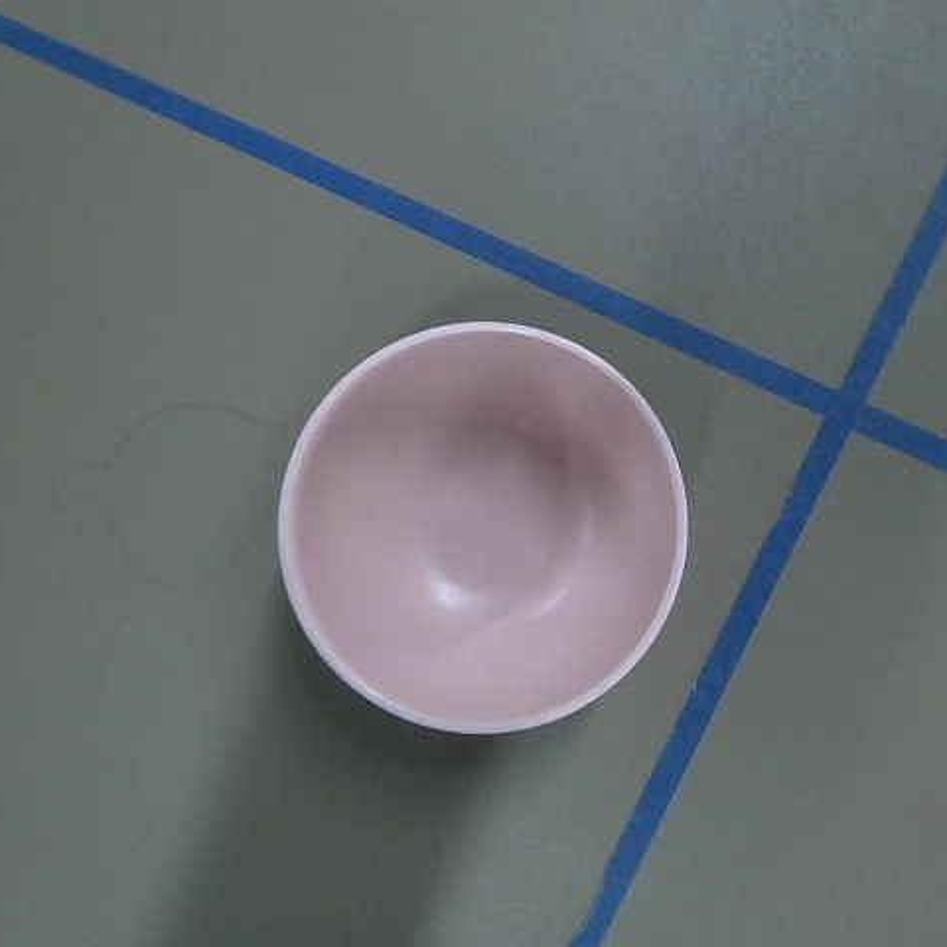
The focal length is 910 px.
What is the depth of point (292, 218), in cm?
33.5
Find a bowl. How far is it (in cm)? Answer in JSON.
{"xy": [484, 504], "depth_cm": 32.1}
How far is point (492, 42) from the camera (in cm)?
33.4
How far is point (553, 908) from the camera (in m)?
0.315
